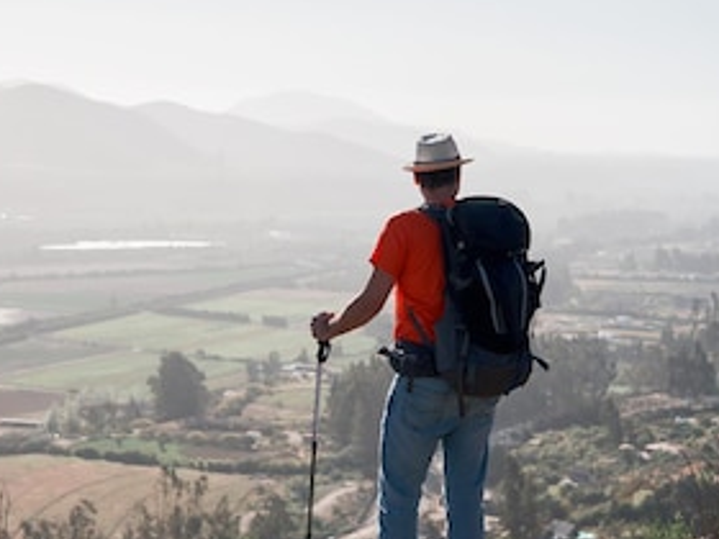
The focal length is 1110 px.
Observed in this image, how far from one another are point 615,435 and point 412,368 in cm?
4873

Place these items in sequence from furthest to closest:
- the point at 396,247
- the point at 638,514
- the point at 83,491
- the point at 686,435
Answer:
the point at 686,435 → the point at 83,491 → the point at 638,514 → the point at 396,247

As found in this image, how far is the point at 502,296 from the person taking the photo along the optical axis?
578 centimetres

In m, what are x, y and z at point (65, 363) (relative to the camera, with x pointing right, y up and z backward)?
(-19.91, -6.41, -73.77)

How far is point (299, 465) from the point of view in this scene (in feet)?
160

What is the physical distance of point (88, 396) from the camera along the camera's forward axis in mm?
61625

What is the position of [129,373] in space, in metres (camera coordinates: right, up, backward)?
(-14.59, -6.64, -69.56)

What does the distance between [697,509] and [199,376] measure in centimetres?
5353

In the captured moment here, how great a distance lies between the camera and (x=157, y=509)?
130 feet

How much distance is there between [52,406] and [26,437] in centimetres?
760

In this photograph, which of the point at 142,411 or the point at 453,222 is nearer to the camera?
the point at 453,222

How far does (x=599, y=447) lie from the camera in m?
51.2

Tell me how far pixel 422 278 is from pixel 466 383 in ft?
1.90

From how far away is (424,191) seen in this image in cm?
586

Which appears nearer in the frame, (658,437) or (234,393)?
(658,437)

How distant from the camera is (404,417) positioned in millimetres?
5993

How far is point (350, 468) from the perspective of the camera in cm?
5102

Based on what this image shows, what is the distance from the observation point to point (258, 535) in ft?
113

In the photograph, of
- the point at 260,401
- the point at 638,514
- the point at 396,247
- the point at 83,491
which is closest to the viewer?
the point at 396,247

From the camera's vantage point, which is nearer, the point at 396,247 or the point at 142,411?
the point at 396,247

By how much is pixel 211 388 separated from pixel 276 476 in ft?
61.5

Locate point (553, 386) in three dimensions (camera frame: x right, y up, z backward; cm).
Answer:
(1080, -659, -6474)

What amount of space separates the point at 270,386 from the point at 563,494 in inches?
1084
